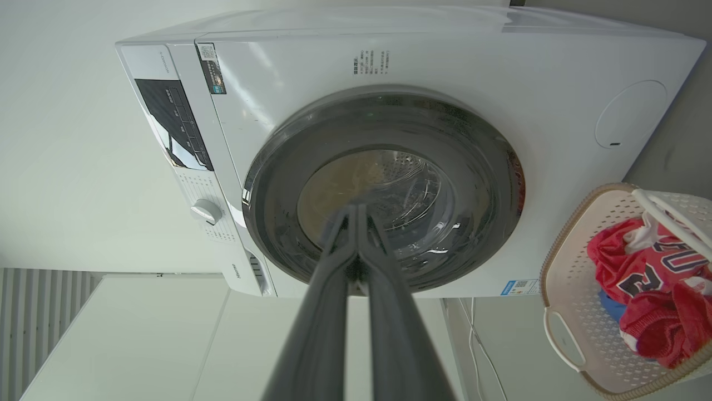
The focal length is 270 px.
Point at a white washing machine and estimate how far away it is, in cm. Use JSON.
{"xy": [451, 115], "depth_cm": 35.6}
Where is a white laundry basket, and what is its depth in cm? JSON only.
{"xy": [624, 376], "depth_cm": 40.3}
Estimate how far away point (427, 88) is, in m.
0.380
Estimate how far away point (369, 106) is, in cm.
35.0
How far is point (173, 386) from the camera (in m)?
1.080
